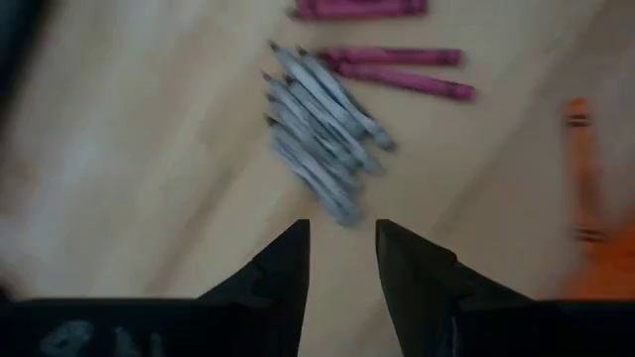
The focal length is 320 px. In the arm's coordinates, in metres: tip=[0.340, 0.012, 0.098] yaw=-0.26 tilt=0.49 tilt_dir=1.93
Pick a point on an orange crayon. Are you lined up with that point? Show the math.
Orange crayon: at (583, 169)
Where the gripper would land: (383, 217)
Offset right in the image ≈ 0.110 m
Offset up in the image ≈ 0.028 m
Image right, in the arm's axes = (cos(yaw), sin(yaw)) = (cos(-0.26), sin(-0.26)) = (0.966, -0.257)
Image up, in the arm's axes = (-sin(yaw), cos(yaw)) = (0.257, 0.966)
Move = offset right × image right + offset up × image up = 0.110 × (0.966, -0.257) + 0.028 × (0.257, 0.966) = (0.113, -0.001) m
Goal = tip + move = (0.340, 0.012) + (0.113, -0.001) = (0.453, 0.011) m
Distance to move = √(0.113² + (-0.001)²) = 0.113 m
Lined up (within 0.02 m)? 0.113 ≥ 0.02, so no
